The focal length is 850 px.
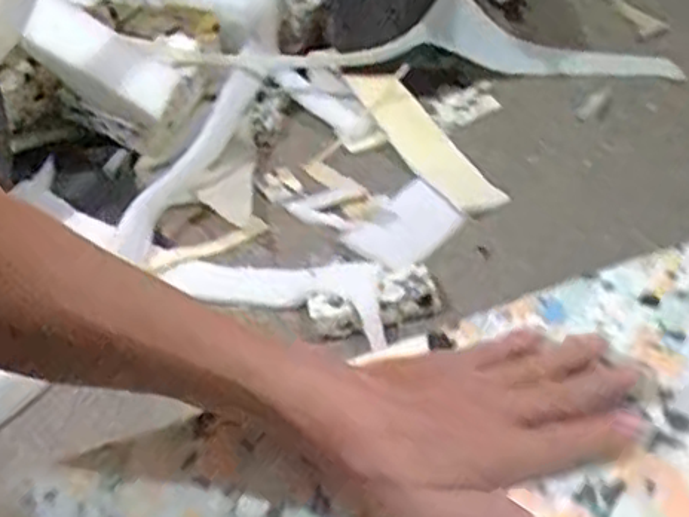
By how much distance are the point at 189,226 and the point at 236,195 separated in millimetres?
53

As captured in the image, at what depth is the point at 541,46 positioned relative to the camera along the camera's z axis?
3.279 ft

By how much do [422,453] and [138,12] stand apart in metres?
0.619

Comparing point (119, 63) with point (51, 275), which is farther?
point (119, 63)

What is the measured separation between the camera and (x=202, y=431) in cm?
45.0

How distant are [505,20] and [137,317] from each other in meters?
0.743

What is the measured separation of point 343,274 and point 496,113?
299mm

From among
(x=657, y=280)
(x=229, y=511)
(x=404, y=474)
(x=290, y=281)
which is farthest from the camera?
(x=290, y=281)

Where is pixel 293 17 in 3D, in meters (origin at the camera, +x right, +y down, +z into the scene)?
(-0.055, -0.260, 0.915)

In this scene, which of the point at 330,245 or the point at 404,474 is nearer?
the point at 404,474

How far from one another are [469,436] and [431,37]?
57.0cm

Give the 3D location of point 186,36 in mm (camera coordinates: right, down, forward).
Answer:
(-157, -221, 851)

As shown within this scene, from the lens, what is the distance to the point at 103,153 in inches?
32.98

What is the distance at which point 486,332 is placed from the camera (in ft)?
1.606

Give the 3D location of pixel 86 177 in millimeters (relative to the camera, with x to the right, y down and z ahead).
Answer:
(-254, -80, 849)

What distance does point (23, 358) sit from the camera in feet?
1.305

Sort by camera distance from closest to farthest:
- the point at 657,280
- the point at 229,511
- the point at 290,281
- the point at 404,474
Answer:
the point at 404,474, the point at 229,511, the point at 657,280, the point at 290,281

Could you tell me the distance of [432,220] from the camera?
0.763m

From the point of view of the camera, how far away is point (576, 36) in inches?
39.05

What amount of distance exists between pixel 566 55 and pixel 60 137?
568 mm

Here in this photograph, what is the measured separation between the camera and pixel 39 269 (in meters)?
0.398

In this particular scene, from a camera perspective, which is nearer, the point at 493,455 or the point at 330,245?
the point at 493,455

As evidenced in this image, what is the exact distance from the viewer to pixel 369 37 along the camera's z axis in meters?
0.896
